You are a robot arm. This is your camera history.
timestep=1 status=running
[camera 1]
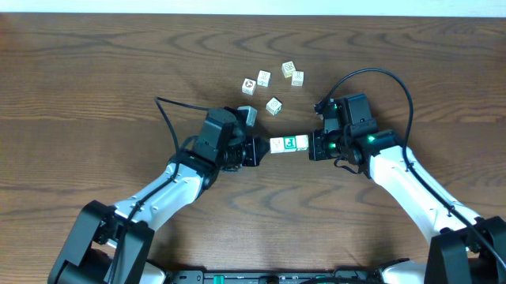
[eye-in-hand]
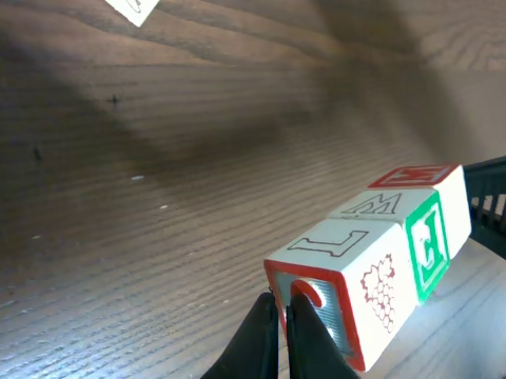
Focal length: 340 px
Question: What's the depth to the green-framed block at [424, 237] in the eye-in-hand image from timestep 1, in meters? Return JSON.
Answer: {"answer_m": 0.105}

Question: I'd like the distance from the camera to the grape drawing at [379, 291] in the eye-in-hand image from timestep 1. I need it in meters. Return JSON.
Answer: {"answer_m": 0.088}

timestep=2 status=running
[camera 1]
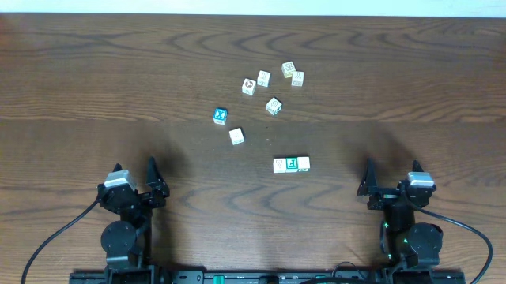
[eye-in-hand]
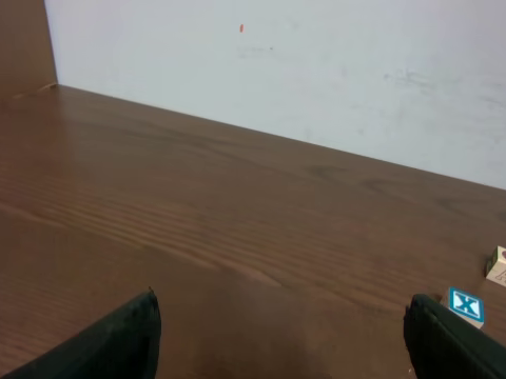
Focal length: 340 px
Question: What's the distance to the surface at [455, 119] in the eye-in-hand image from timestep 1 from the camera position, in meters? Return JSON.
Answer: {"answer_m": 0.377}

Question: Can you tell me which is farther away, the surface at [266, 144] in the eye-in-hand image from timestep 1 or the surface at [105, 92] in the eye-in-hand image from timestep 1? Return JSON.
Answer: {"answer": "surface at [266, 144] in the eye-in-hand image from timestep 1"}

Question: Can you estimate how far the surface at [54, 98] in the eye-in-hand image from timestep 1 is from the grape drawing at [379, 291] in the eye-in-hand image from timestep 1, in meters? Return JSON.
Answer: {"answer_m": 0.141}

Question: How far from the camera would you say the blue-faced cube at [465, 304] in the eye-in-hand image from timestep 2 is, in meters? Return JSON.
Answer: {"answer_m": 0.283}

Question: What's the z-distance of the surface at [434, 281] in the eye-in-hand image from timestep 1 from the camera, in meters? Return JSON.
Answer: {"answer_m": 0.107}

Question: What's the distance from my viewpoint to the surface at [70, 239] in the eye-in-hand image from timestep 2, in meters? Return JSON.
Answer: {"answer_m": 0.345}

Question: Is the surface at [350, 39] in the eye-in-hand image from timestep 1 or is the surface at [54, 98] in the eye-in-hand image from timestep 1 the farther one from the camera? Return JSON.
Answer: {"answer": "surface at [350, 39] in the eye-in-hand image from timestep 1"}

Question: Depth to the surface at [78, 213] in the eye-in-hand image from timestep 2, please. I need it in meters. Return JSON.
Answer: {"answer_m": 0.380}

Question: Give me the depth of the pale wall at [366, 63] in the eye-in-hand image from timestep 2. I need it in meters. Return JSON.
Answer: {"answer_m": 0.519}

